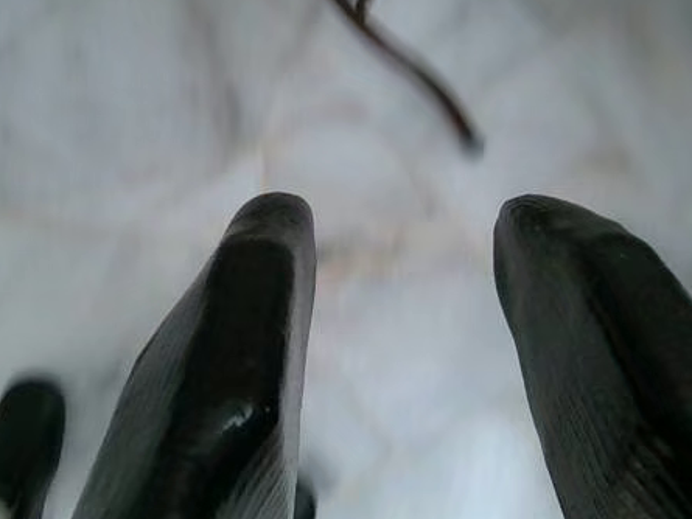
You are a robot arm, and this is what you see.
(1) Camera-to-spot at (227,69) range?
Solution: 81.3 cm
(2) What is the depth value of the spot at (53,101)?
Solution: 77.4 cm
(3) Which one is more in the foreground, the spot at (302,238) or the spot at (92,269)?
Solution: the spot at (302,238)
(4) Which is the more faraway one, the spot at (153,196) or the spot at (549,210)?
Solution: the spot at (153,196)
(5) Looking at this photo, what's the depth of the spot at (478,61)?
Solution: 86.7 cm
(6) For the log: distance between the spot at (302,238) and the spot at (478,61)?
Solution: 84.8 cm
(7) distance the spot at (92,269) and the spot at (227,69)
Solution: 31.3 cm
